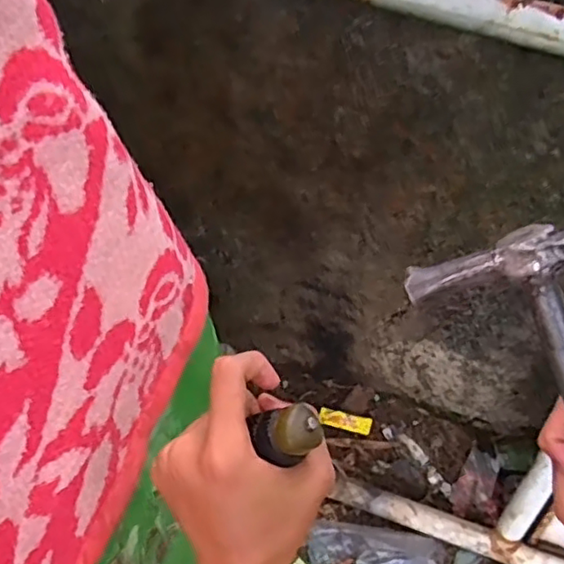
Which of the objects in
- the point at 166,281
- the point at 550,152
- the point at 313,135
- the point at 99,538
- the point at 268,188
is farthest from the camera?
the point at 268,188

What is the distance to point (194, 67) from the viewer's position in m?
1.11

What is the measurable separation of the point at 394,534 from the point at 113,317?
1.18m

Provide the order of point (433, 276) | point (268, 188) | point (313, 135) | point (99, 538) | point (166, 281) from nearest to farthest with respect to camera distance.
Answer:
1. point (433, 276)
2. point (99, 538)
3. point (166, 281)
4. point (313, 135)
5. point (268, 188)

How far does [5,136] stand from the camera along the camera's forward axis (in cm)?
26.5

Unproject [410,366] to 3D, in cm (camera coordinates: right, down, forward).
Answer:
(28.8, 18.9, 142.7)

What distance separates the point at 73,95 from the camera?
30.5 cm

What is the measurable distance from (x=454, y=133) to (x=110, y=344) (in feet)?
2.60

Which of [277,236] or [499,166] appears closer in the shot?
[499,166]

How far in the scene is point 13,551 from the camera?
0.30 m

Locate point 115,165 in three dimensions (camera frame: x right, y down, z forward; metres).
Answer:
(-0.088, -0.061, 0.341)

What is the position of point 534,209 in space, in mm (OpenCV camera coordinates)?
(411, -118, 1037)

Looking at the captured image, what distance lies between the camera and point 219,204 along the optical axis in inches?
52.11

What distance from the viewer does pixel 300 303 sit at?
142.4 centimetres

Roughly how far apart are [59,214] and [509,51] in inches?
30.37

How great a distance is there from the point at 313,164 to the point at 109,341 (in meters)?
0.85

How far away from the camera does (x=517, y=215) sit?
1.05m

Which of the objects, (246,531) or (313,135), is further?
(313,135)

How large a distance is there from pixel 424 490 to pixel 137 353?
119.0cm

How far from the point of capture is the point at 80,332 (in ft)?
1.07

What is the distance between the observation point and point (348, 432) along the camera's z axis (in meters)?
1.48

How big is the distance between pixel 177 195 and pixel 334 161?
0.42 metres

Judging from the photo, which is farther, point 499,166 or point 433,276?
point 499,166
